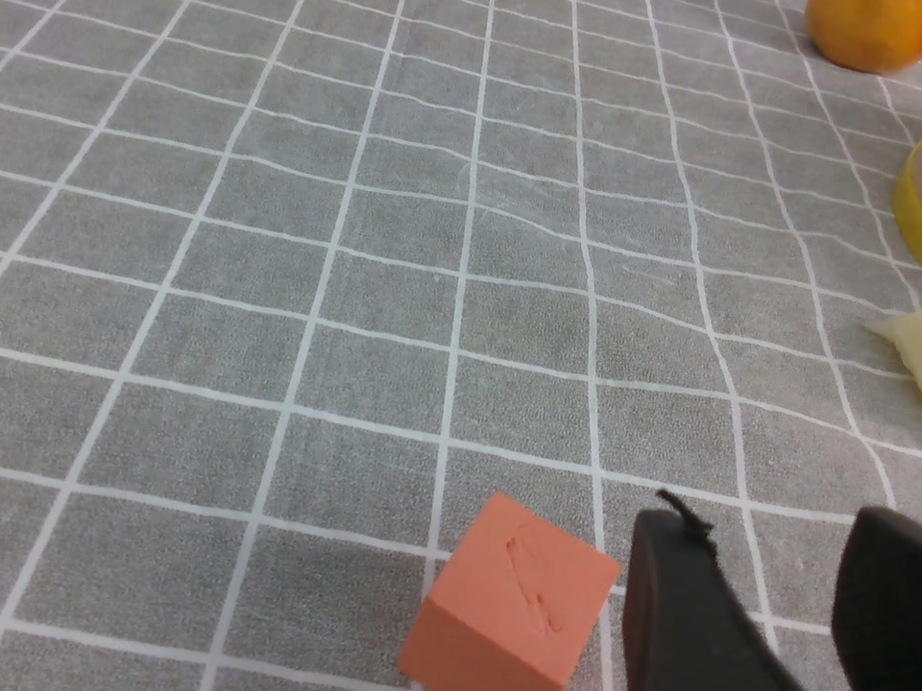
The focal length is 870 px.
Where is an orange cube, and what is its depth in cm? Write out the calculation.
Location: (510, 600)
Opposite edges: (437, 576), (580, 658)
Apparent size = sqrt((580 - 437)^2 + (658 - 576)^2) = 165 px
Actual size ≈ 3.4 cm
Distance = focal length * actual size / apparent size = 870 * 3.4 / 165 = 17.9 cm
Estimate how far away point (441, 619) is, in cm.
18.4
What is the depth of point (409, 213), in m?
0.336
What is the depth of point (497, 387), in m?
0.281
